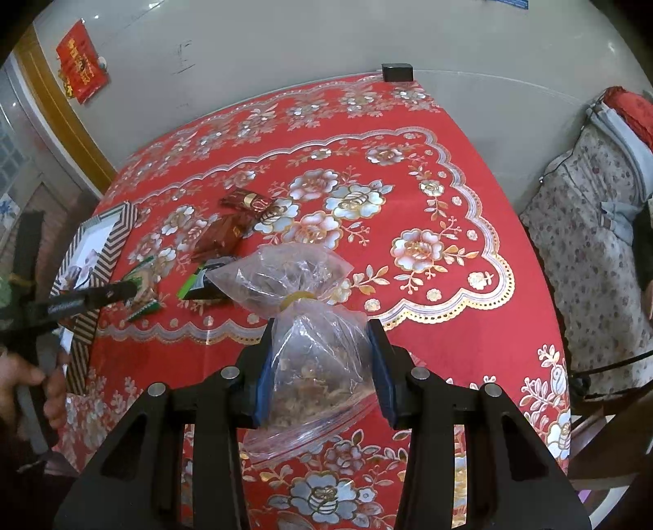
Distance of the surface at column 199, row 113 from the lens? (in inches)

It's roughly 21.6 inches from the lens.

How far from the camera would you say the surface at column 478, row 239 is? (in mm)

Approximately 204 millimetres.

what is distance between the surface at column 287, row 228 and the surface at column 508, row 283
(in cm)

Around 22.1 centimetres.

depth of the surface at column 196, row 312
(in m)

Somewhere near 0.227 metres.

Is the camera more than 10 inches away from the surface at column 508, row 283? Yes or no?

No.

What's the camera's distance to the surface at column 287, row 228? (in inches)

Roughly 10.1 inches.

